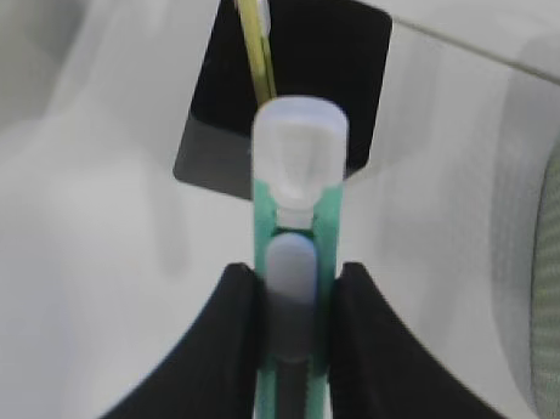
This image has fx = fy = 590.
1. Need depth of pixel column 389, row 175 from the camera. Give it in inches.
14 inches
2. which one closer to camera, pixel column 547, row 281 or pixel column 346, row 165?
pixel column 346, row 165
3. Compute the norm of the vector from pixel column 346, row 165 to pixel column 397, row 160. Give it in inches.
5 inches
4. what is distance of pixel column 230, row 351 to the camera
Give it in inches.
3 inches
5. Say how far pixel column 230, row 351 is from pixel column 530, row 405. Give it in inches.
12 inches
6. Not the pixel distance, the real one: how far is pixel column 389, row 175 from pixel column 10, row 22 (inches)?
9 inches
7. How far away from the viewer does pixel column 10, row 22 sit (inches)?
13 inches
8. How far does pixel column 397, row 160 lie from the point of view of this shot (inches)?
14 inches
